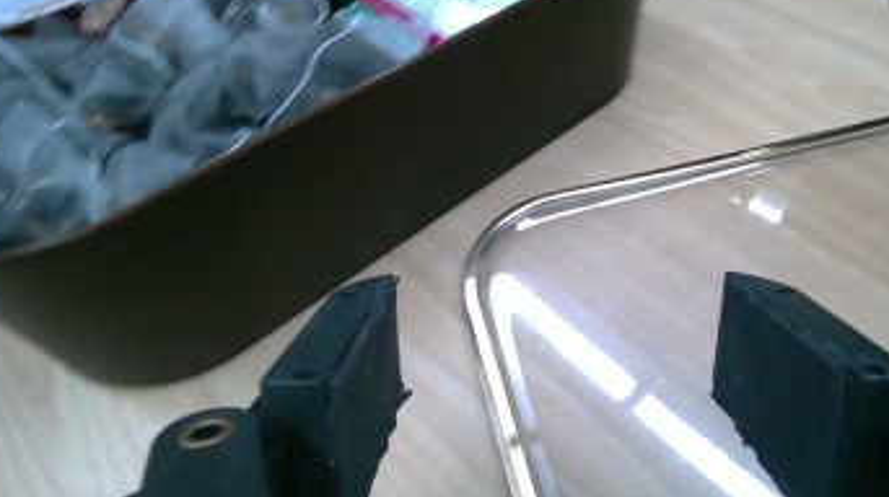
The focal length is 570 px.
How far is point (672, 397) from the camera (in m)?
0.158
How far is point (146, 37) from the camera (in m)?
0.167
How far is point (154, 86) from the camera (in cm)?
15.9
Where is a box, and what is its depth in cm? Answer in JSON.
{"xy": [141, 298], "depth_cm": 13.6}
